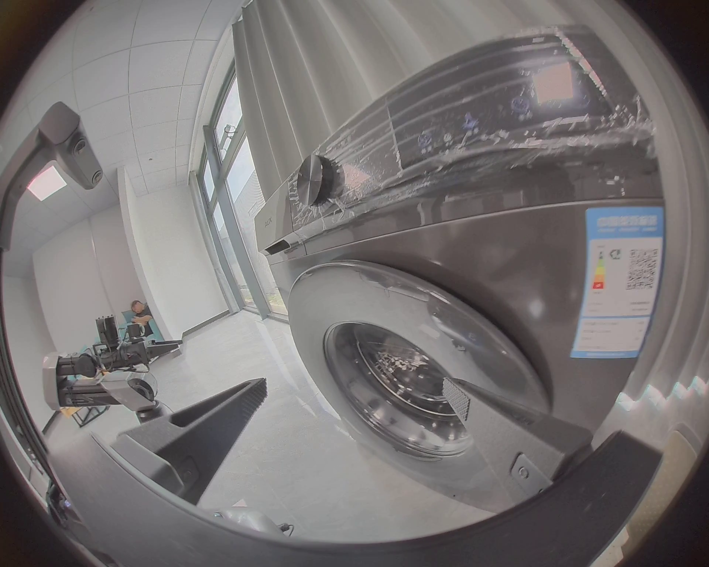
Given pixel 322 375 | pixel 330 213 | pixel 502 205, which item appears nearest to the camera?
pixel 502 205

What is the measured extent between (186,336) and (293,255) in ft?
13.203

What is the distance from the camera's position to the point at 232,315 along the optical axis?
11.049 feet

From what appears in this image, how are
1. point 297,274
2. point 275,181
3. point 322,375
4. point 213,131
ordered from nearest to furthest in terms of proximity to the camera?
point 297,274, point 322,375, point 275,181, point 213,131

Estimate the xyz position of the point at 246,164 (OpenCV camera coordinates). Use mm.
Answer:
(-1080, -1198, 1575)

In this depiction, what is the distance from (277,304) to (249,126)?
1922mm

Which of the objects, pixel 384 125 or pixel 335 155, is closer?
pixel 384 125

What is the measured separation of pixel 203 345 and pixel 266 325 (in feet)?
3.504

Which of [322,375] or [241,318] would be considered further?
[241,318]

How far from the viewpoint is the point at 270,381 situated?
113.5cm

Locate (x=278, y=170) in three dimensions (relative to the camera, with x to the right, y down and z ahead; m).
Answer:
(-0.379, -0.565, 0.835)

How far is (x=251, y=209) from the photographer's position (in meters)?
1.830

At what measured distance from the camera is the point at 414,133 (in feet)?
0.376

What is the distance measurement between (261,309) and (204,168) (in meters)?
2.634

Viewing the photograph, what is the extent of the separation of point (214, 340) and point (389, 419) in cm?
277.1

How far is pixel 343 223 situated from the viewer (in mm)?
200

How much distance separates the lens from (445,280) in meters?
0.153

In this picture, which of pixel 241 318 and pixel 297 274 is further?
pixel 241 318

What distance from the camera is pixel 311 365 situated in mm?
419

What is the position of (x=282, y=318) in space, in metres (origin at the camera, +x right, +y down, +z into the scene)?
(-0.867, 0.421, 2.212)

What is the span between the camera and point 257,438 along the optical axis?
0.700 meters

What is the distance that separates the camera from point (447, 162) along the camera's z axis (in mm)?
106

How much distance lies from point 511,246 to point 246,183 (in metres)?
2.258
